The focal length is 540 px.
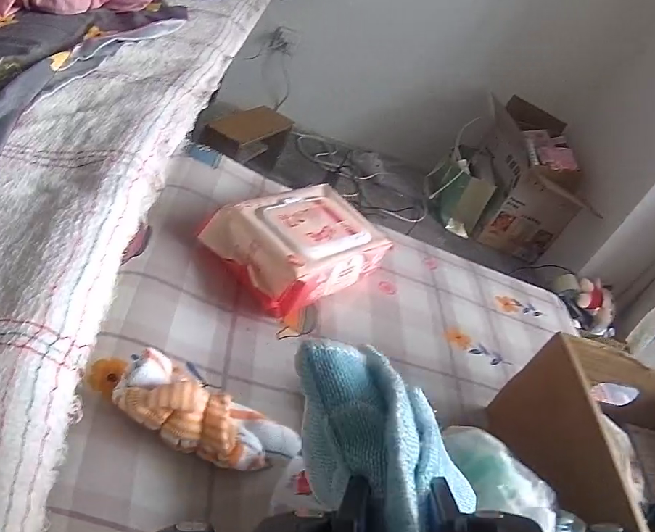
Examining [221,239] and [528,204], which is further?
[528,204]

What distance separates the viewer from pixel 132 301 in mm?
422

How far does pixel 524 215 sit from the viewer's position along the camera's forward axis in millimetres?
1846

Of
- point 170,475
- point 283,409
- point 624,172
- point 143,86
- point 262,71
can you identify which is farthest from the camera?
point 262,71

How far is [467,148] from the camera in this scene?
1999mm

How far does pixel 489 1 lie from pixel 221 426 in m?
1.86

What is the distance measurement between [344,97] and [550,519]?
1861 millimetres

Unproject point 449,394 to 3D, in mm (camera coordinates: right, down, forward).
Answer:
(118, 124, 503)

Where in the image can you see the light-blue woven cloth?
[376, 427]

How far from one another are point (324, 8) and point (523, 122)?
0.86 metres

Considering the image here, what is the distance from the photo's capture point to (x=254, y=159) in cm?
158.0

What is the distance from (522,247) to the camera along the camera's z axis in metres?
1.93

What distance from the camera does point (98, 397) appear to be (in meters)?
0.34

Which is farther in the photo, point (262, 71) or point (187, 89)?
point (262, 71)

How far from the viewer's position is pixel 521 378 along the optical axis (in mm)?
467

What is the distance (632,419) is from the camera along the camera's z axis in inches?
21.72

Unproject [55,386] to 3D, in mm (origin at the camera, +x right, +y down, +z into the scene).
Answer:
(-160, 63, 281)

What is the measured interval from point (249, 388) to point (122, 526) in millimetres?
158
